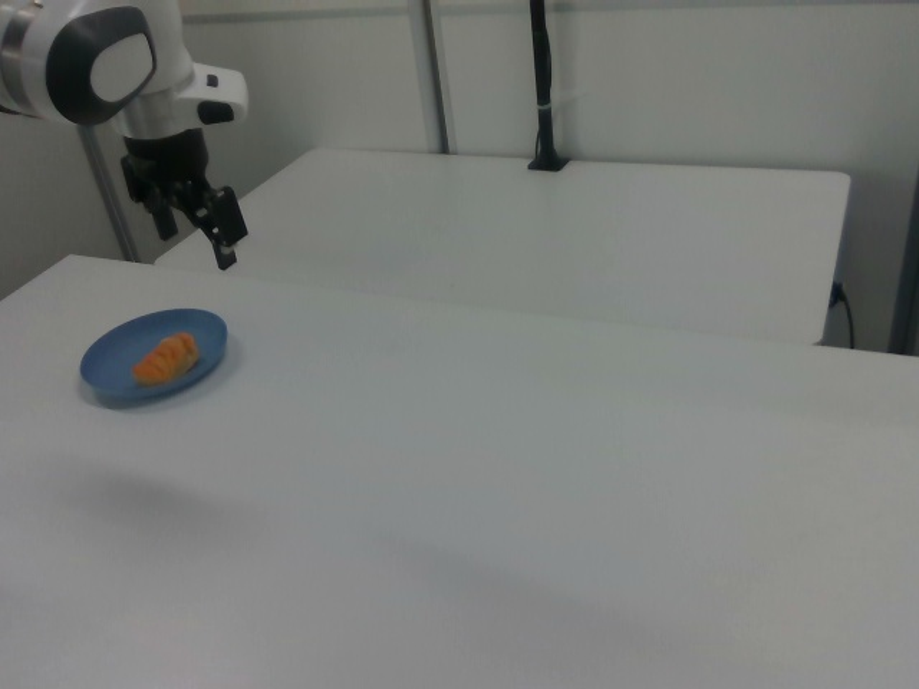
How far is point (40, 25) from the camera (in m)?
0.683
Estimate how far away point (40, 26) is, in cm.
68.3
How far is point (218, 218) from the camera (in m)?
0.888
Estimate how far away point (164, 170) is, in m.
0.859
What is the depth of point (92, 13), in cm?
69.9
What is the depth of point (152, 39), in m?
0.762
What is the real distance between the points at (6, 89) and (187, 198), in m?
0.221
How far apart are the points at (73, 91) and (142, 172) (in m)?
0.176
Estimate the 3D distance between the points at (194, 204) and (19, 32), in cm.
24.9
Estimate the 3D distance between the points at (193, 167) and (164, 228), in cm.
13.7
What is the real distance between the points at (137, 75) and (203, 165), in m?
0.157
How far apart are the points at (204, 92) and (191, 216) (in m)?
0.139
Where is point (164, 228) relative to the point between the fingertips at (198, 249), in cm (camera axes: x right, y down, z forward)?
-4.0, -2.3, 0.4
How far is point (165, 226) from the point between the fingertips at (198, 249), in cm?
4.7
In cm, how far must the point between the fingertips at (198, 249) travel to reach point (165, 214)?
5.3
